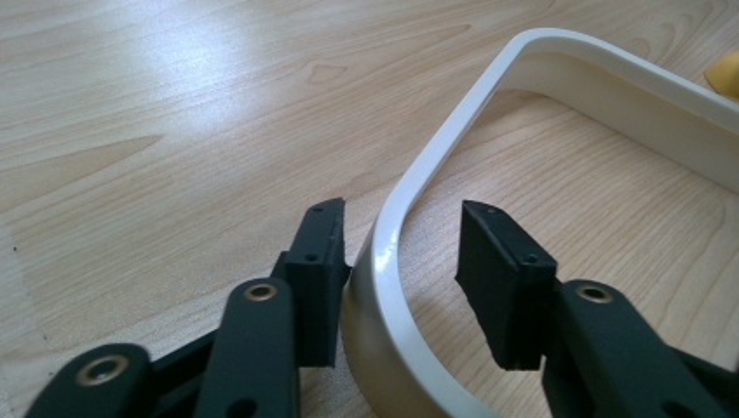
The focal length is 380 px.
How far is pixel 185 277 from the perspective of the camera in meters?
0.107

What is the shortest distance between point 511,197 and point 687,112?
0.095 meters

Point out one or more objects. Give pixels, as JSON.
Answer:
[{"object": "handle", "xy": [452, 166]}]

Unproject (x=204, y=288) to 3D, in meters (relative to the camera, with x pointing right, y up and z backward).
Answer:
(-0.046, -0.022, -0.106)

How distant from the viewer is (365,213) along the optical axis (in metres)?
0.131

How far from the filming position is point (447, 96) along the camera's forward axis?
0.579ft

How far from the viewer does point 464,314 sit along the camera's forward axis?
0.383 ft

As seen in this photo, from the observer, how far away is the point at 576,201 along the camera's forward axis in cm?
15.4

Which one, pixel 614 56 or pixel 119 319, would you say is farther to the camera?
pixel 614 56

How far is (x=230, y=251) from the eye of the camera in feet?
0.373

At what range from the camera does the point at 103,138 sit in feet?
0.417

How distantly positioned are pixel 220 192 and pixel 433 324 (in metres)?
0.080

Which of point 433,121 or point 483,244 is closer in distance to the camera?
point 483,244

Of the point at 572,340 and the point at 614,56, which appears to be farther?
the point at 614,56

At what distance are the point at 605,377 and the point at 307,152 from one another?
114 millimetres

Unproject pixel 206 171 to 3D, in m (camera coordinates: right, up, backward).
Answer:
(-0.055, 0.013, -0.128)

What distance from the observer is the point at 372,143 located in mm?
150

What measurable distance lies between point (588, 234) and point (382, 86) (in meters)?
0.105
